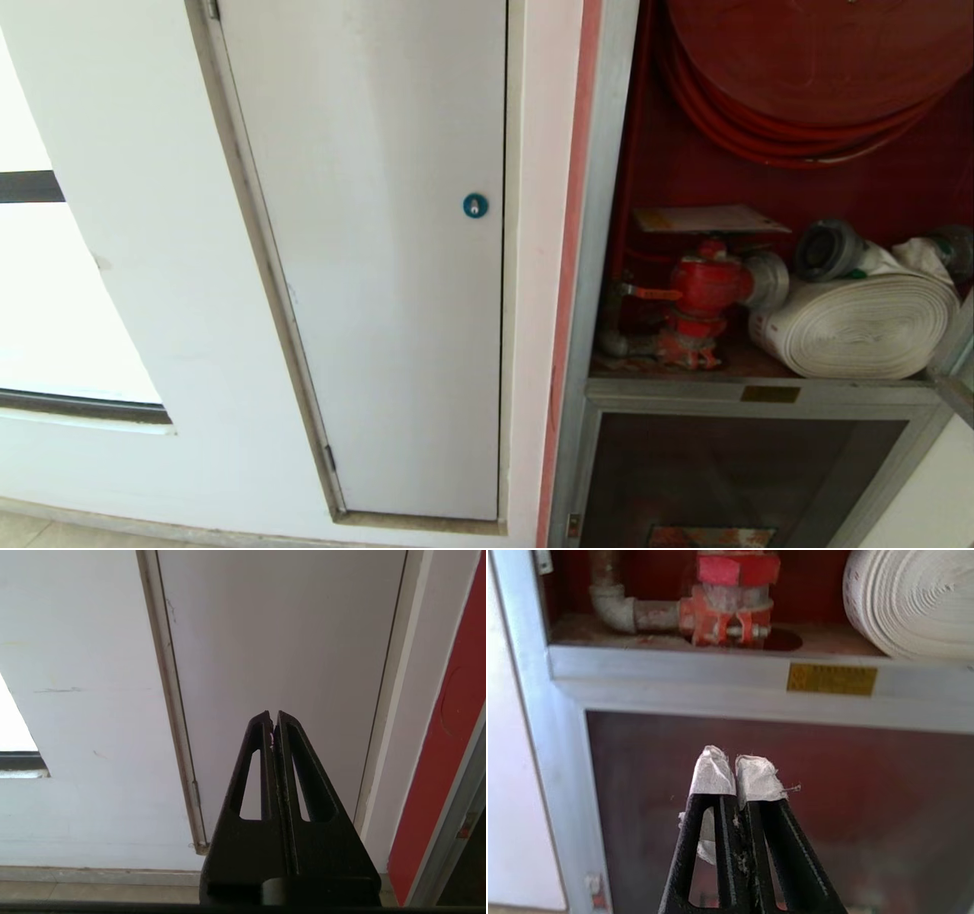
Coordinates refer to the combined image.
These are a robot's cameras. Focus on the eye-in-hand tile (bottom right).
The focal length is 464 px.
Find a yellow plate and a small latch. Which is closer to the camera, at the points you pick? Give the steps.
Yellow plate: at (831, 678), depth: about 49.3 cm
Small latch: at (597, 890), depth: about 74.7 cm
Compare the depths: 49.3 < 74.7
Answer: yellow plate
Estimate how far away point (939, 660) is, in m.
0.49
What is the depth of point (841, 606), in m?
0.60
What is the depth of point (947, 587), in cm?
46.0
